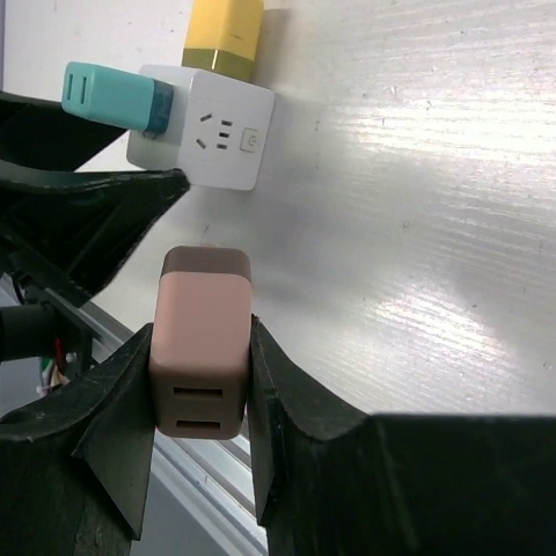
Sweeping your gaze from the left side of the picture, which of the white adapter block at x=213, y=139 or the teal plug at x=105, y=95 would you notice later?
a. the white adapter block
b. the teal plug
a
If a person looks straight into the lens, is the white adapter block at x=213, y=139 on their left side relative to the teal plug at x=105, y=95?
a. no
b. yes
b
